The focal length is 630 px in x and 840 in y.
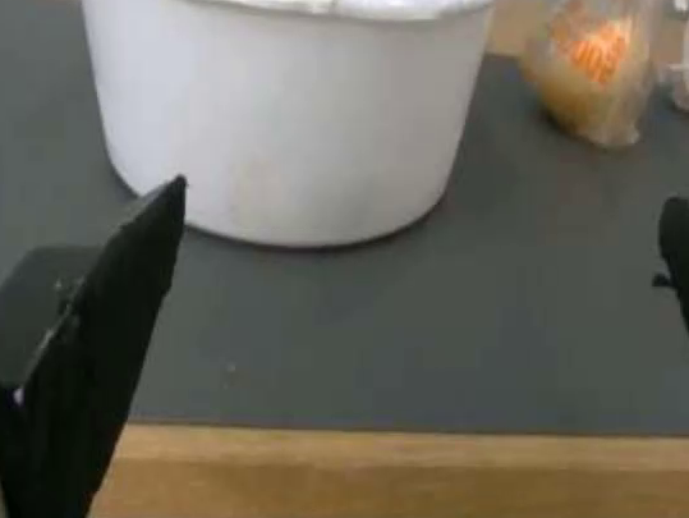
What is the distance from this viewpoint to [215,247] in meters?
0.286

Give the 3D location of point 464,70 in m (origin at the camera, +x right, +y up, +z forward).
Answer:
(0.057, 0.066, 0.287)

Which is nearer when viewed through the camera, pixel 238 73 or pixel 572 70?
pixel 238 73

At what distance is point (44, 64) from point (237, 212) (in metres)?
0.219

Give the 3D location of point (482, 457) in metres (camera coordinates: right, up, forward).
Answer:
(0.048, -0.051, 0.214)

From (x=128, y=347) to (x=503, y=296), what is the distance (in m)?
0.208

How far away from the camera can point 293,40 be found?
0.243m

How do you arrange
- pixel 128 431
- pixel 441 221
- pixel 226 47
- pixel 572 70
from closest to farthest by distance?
pixel 128 431, pixel 226 47, pixel 441 221, pixel 572 70

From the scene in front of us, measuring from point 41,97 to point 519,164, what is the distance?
29.8 centimetres

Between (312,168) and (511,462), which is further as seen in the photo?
(312,168)

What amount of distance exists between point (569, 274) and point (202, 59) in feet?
0.619

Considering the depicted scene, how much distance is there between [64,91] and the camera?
39.1 cm

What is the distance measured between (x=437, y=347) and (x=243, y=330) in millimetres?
78

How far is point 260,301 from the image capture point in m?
0.261

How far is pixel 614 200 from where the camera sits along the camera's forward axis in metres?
0.371

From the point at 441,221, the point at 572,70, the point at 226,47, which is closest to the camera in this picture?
the point at 226,47

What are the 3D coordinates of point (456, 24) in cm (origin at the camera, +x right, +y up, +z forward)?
(4.9, 7.6, 26.3)

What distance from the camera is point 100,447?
99 mm

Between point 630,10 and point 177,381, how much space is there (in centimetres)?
34.6

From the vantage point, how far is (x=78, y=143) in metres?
0.341

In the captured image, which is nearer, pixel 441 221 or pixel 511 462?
pixel 511 462

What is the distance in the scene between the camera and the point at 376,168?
0.916 ft

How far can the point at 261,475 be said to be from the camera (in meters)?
0.207
